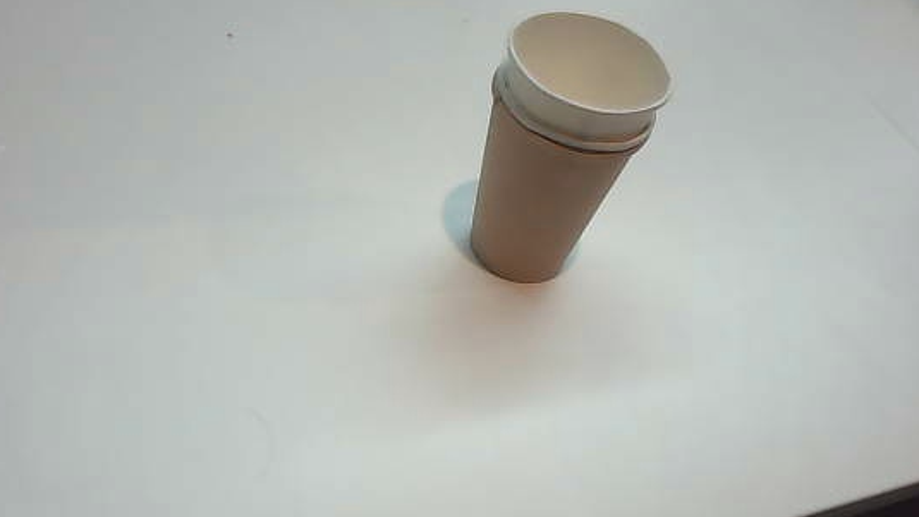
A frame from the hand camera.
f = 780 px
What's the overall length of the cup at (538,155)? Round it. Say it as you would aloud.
Thirteen centimetres.
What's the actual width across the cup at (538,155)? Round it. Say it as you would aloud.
Six centimetres.
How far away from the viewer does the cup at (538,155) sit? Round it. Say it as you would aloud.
Thirty-three centimetres.
